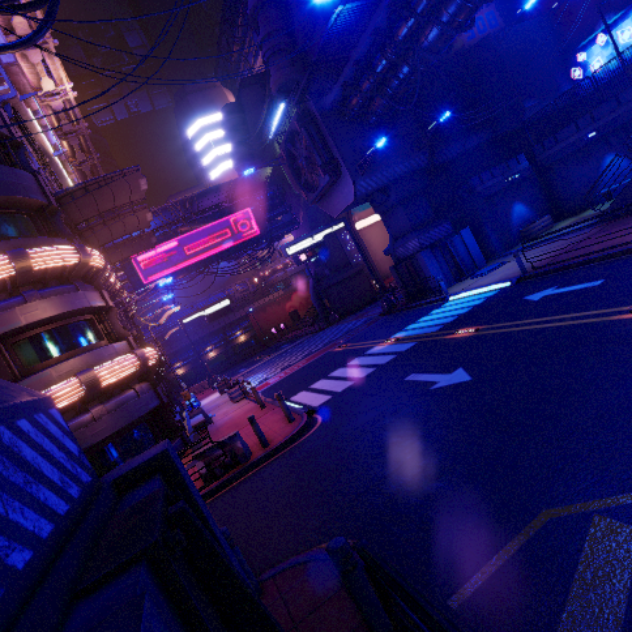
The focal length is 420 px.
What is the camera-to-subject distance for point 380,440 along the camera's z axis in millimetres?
9234

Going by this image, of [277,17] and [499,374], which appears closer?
[499,374]

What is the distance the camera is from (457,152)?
28.5m

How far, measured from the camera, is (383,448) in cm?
878

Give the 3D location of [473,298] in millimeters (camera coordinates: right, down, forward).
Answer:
(7322, -809, 19264)

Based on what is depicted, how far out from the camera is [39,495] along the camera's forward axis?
265 cm

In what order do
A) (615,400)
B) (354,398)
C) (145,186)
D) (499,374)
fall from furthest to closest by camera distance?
(145,186), (354,398), (499,374), (615,400)

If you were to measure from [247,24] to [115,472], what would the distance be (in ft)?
255

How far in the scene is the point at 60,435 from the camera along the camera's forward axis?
11.7 feet

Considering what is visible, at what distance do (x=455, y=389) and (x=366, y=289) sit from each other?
3533 centimetres

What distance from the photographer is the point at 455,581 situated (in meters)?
4.57

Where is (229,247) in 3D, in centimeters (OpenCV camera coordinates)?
(-852, -674, 4154)

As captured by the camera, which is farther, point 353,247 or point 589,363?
point 353,247

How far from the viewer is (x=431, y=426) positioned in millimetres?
8621

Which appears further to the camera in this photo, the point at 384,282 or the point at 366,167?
the point at 384,282

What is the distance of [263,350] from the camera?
59932 mm

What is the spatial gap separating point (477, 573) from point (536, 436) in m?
2.68

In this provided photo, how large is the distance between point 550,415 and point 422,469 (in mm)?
2284

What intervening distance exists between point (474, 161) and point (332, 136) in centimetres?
1202

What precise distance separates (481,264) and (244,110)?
31.8 meters

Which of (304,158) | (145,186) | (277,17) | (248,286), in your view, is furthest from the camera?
(248,286)

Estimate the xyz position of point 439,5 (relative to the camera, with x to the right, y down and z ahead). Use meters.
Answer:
(4.99, -12.47, 16.92)

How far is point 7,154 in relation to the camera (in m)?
17.3
